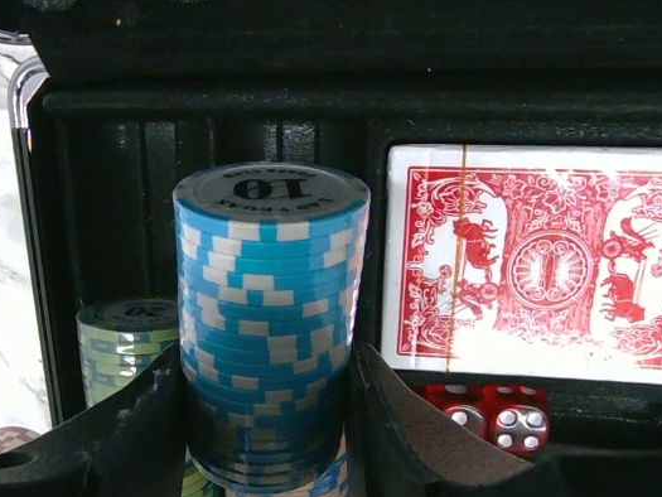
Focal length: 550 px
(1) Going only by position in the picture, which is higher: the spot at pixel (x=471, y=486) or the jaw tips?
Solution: the jaw tips
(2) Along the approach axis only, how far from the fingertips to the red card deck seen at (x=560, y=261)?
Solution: 1.8 cm
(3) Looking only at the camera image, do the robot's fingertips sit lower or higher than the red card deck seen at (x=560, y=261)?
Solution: lower
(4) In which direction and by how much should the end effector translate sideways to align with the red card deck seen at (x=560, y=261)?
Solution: right 7.9 cm
